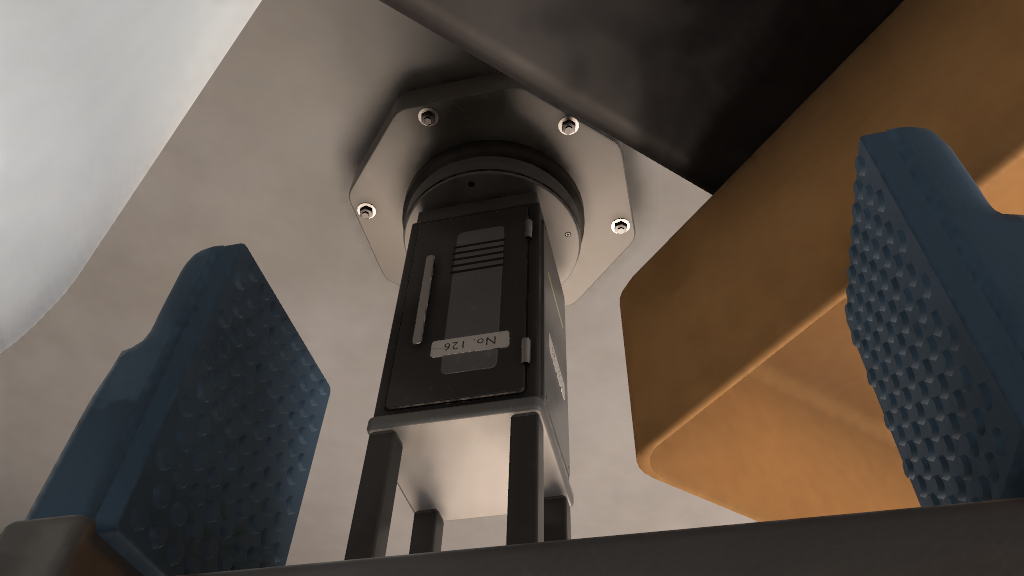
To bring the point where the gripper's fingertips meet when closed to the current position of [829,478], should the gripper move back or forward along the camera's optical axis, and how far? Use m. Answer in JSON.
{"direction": "forward", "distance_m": 0.095}

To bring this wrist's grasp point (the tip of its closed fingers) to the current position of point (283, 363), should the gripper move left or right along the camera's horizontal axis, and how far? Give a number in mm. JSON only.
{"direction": "left", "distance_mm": 46}

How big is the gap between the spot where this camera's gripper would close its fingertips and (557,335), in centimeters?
76.6

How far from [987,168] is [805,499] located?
11.5cm

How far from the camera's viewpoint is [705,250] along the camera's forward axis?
192 mm

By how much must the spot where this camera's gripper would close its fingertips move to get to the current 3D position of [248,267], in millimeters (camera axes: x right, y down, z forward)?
(-50, -2, -4)

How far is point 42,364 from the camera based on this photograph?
1381 millimetres

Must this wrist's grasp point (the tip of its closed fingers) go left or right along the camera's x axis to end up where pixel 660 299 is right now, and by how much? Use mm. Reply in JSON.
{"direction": "right", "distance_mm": 31}

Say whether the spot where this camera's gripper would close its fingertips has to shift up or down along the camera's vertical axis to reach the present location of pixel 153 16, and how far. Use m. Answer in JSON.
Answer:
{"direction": "up", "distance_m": 0.026}

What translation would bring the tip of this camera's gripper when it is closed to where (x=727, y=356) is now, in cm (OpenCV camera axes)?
(3.9, 1.6, 3.6)

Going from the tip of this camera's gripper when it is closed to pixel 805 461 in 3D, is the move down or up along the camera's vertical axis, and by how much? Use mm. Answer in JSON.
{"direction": "down", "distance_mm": 51}

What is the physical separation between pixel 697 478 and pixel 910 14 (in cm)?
11.4

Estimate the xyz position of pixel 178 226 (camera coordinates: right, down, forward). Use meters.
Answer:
(-0.496, -0.091, 1.163)

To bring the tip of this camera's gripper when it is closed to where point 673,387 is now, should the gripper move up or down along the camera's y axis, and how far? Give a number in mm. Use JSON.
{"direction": "down", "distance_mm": 24}

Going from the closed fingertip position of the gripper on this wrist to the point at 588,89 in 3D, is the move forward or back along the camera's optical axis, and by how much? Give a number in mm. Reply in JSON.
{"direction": "forward", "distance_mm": 54}

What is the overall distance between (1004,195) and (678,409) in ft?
0.34

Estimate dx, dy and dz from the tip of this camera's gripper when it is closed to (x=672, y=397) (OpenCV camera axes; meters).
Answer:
(0.030, 0.026, 0.047)

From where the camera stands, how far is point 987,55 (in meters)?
0.14

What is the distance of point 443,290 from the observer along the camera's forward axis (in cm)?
85.3

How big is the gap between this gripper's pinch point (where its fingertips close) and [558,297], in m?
0.83
